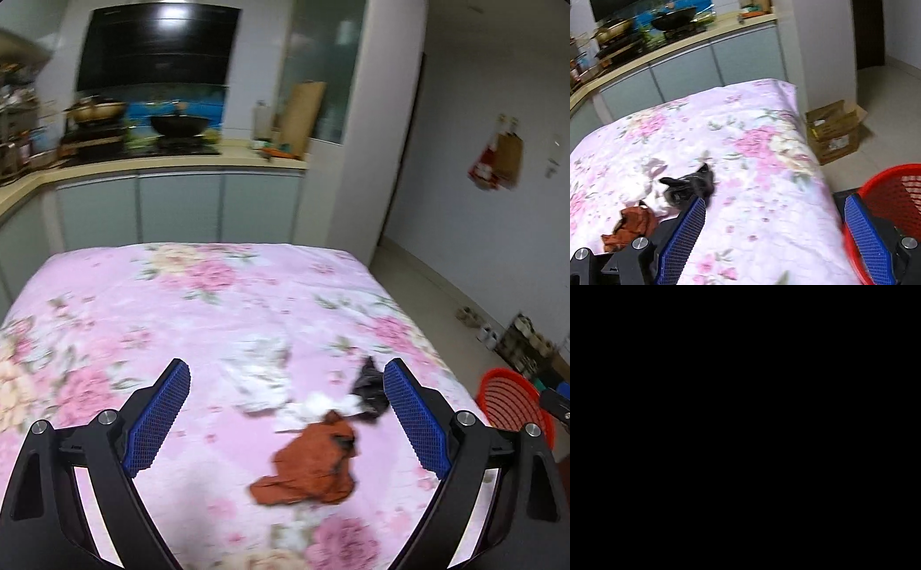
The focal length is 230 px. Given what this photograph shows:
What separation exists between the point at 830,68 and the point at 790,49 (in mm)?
232

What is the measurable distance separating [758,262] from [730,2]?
68.78 inches

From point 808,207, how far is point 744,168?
114 mm

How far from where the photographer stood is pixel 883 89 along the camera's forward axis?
1.62m

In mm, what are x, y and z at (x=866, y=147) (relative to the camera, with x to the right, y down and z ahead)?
(705, 32, 1182)

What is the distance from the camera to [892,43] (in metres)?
1.83

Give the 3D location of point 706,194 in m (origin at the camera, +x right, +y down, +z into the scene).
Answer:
(-0.055, 0.070, 0.298)

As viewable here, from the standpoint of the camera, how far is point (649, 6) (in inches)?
53.71

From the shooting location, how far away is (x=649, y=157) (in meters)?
0.42

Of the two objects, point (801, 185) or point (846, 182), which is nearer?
point (801, 185)

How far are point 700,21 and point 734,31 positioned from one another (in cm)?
53.8

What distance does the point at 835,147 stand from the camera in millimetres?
1138

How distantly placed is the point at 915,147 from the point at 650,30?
2.01 meters

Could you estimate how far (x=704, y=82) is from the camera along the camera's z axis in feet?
4.08

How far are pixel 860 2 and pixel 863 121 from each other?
1.27 meters

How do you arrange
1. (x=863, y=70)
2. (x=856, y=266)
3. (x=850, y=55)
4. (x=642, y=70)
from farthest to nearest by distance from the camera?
(x=863, y=70)
(x=642, y=70)
(x=850, y=55)
(x=856, y=266)

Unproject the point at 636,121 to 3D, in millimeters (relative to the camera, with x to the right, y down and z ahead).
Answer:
(-299, -55, 565)

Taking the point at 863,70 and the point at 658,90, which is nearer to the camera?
the point at 658,90

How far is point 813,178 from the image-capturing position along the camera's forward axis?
0.28 metres

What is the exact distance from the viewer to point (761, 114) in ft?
1.41

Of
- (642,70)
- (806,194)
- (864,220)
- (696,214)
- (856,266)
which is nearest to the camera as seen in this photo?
(864,220)

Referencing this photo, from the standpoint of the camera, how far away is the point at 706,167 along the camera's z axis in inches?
12.84

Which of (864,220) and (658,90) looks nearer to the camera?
(864,220)
